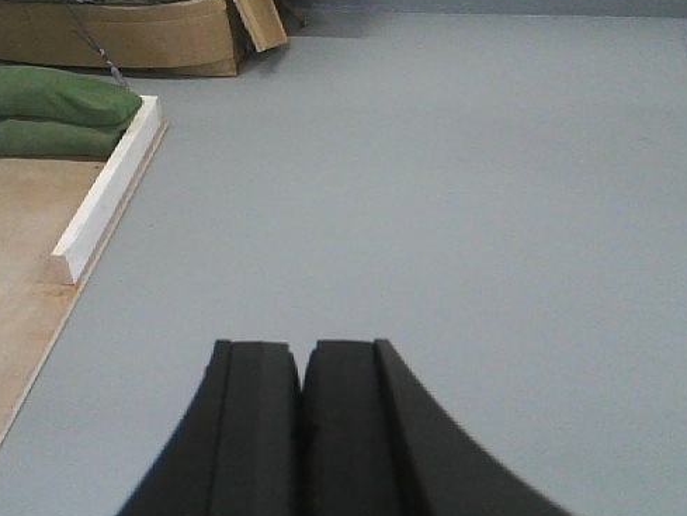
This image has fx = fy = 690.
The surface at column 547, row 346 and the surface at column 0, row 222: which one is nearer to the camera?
The surface at column 547, row 346.
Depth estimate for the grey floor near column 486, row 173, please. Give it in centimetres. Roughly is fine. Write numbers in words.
One hundred seventy-eight centimetres.
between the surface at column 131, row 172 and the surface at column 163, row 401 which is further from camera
The surface at column 131, row 172.
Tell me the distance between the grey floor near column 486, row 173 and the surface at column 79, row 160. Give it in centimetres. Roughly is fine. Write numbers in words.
One hundred five centimetres.
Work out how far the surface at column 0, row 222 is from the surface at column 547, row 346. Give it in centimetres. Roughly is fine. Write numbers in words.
One hundred twenty-two centimetres.
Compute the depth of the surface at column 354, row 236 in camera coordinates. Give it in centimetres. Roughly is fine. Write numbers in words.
One hundred fifty-eight centimetres.
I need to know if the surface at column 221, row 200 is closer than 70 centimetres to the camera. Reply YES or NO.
NO.
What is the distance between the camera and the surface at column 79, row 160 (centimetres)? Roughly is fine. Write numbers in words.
One hundred seventy-seven centimetres.
